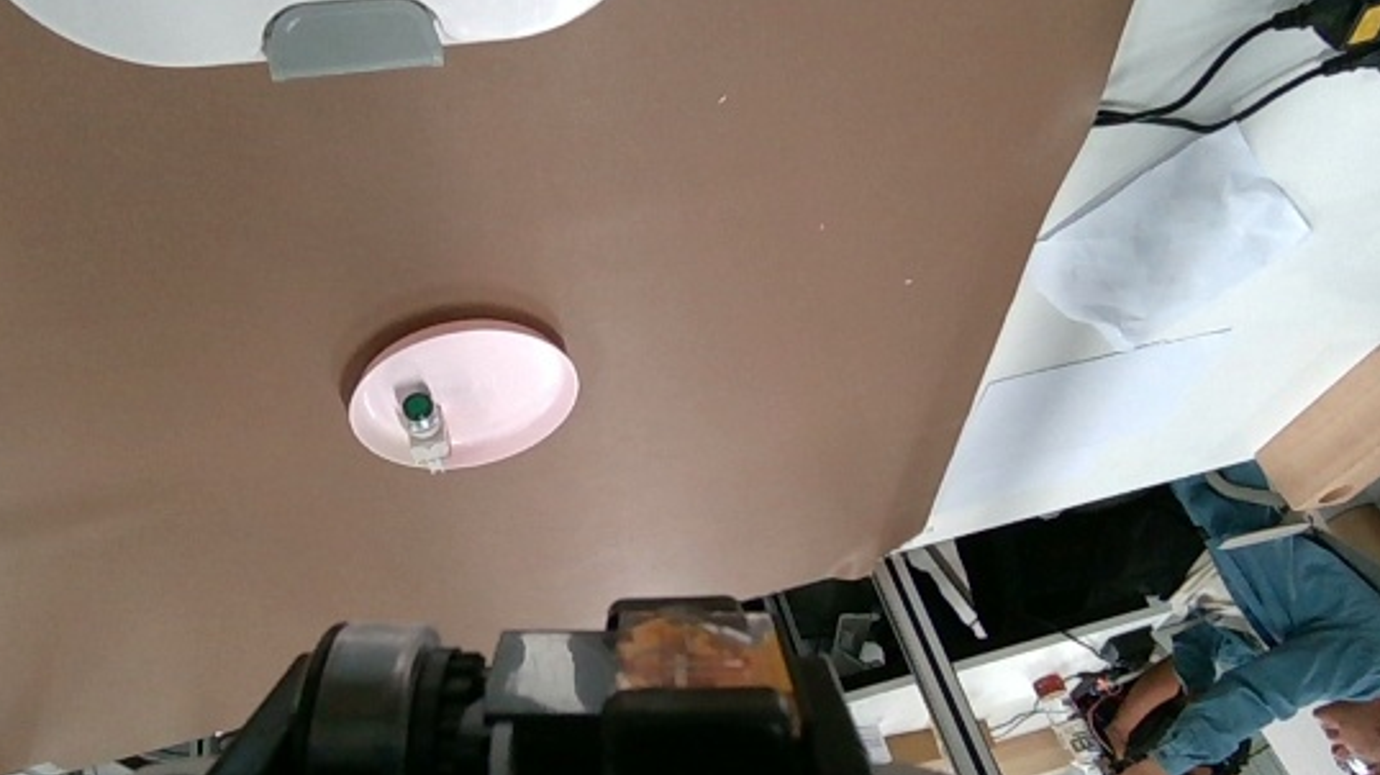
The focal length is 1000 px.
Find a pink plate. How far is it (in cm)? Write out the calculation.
Location: (465, 393)
Edges: (352, 395), (575, 395)
Span in pixels = 575 - 352 = 223 px
Actual span ≈ 17.9 cm
Distance from the camera = focal length * actual span / span in pixels = 1000 * 17.9 / 223 = 80.3 cm
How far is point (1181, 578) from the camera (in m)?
2.05
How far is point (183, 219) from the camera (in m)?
0.60
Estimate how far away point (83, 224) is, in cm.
59.1
